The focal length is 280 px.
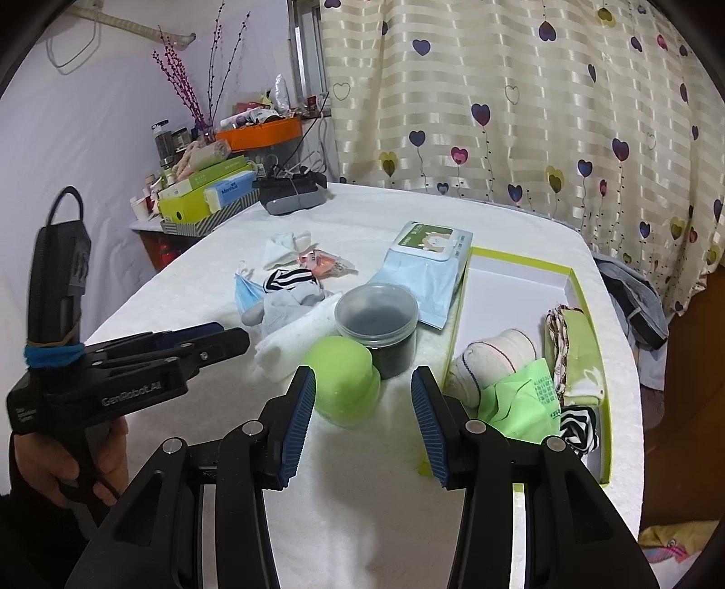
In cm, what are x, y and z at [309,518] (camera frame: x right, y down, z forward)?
(-3.7, 15.4, 15.4)

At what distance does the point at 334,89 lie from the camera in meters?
0.559

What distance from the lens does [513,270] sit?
33.0 centimetres

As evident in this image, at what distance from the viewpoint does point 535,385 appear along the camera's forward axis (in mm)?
184

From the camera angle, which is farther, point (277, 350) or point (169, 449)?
point (277, 350)

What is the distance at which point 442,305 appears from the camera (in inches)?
10.00

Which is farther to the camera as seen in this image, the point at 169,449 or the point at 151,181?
the point at 151,181

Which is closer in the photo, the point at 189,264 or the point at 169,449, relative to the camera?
the point at 169,449

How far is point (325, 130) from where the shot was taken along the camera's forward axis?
80.8cm

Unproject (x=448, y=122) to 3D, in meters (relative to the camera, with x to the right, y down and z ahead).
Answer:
(0.232, -0.481, 0.599)

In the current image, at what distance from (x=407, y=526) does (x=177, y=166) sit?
4.106 ft

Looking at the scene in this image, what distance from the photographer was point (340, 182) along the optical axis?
28.32 inches

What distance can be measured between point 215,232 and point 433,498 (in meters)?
0.616

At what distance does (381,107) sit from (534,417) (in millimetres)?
768

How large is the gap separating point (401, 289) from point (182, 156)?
120.3 cm

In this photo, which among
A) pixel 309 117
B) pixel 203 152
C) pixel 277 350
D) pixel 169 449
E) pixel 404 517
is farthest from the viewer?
pixel 309 117

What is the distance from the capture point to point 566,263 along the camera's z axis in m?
0.361

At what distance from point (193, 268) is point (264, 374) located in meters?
0.302

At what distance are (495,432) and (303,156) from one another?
1.023 metres

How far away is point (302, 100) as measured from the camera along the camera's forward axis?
78.4cm

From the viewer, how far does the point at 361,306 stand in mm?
238

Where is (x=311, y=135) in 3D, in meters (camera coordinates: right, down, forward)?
(-0.173, -0.585, 0.834)

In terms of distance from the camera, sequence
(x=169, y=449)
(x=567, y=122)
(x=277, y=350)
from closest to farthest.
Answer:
(x=169, y=449) < (x=277, y=350) < (x=567, y=122)
